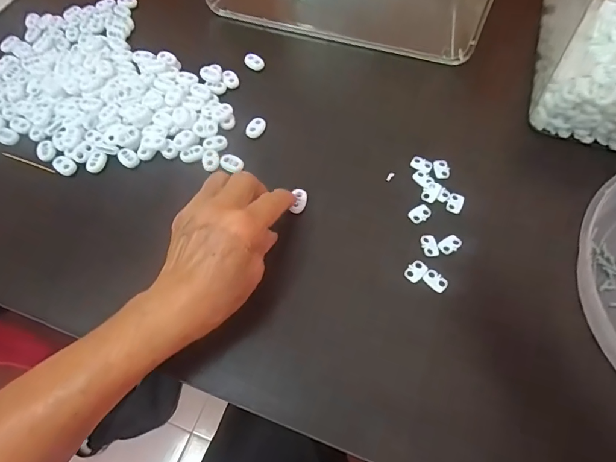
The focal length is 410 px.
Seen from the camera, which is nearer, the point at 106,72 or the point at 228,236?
the point at 228,236

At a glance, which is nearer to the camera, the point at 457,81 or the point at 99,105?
the point at 99,105

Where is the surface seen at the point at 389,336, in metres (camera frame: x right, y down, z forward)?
(0.119, 0.155, 0.595)

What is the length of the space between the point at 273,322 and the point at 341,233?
16.4cm

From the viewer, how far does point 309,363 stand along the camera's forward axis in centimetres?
60.2

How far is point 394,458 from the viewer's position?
557mm

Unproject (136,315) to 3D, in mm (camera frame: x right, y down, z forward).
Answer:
(-107, 53, 253)

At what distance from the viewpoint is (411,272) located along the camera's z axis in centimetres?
32.2

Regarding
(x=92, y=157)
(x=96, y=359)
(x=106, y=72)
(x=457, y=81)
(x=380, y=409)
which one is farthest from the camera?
(x=380, y=409)

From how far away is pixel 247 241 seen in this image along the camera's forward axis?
0.258 m

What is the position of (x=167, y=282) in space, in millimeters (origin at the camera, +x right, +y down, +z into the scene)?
(-90, 33, 261)

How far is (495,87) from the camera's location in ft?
1.462

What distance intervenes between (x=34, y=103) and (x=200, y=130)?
0.562 ft

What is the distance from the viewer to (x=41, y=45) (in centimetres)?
43.3

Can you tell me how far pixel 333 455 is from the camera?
0.451 metres

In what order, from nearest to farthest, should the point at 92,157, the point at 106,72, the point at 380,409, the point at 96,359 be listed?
the point at 96,359, the point at 92,157, the point at 106,72, the point at 380,409

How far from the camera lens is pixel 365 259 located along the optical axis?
1.966 ft

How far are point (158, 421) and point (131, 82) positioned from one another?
2.765 ft

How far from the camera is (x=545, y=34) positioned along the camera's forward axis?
0.399m

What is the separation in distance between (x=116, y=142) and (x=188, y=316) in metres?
0.212

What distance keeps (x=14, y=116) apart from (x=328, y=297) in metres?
0.436

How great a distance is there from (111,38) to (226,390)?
0.459 metres

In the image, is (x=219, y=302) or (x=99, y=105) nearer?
(x=219, y=302)
